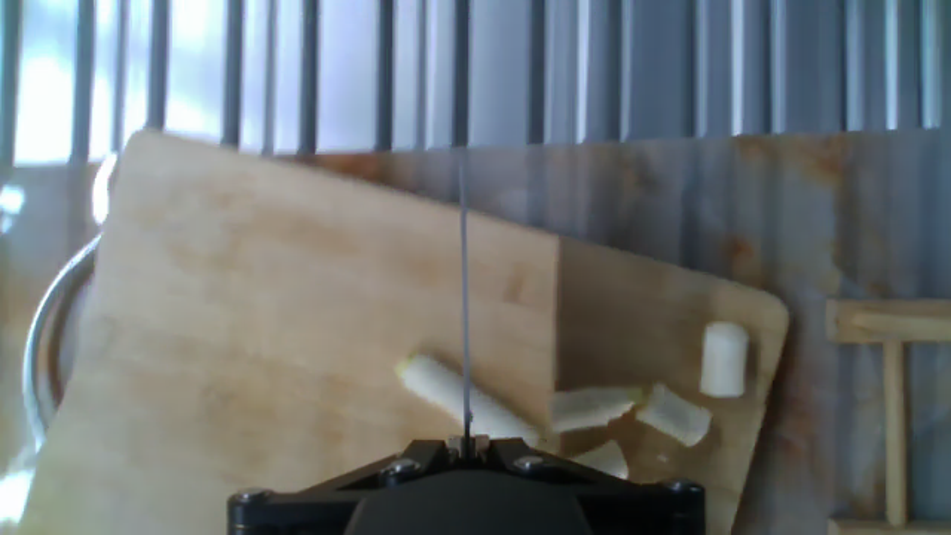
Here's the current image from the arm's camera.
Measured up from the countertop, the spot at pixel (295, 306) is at 1.7 cm.
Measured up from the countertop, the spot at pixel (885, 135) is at 0.0 cm.
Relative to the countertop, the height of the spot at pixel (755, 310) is 1.8 cm.
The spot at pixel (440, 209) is 1.8 cm above the countertop.
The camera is 34.8 cm above the countertop.
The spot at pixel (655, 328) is 1.7 cm above the countertop.
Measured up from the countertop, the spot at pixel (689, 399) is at 1.6 cm.
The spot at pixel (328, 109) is 0.0 cm above the countertop.
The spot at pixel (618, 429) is 1.6 cm above the countertop.
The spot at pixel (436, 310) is 1.7 cm above the countertop.
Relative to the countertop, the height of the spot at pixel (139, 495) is 1.5 cm.
